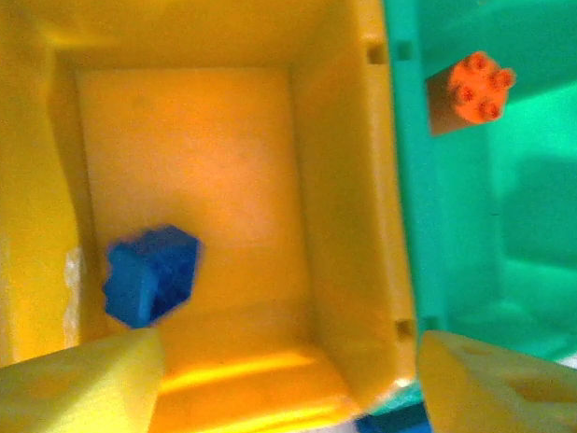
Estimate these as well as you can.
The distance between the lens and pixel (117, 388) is 7.1 centimeters.
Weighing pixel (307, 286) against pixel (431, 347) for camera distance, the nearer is pixel (431, 347).
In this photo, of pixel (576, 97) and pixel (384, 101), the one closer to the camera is pixel (384, 101).
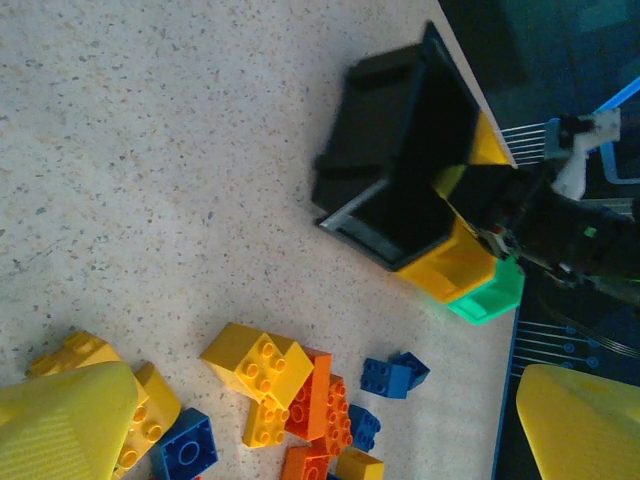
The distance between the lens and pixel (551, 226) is 28.7 centimeters.
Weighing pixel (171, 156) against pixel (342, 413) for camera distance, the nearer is pixel (171, 156).
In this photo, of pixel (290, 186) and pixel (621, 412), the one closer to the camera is pixel (621, 412).
